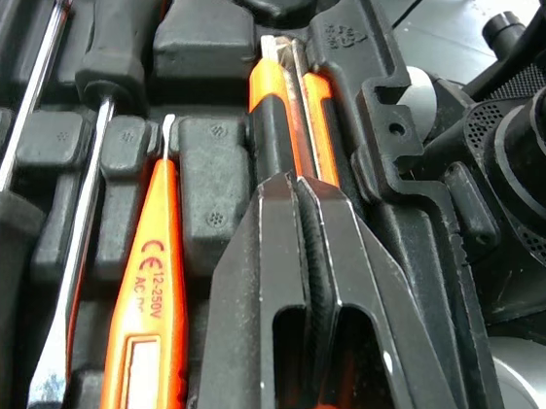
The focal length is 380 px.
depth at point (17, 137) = 11 centimetres
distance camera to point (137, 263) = 9 centimetres
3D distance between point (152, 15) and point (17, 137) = 7 centimetres
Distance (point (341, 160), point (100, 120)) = 8 centimetres
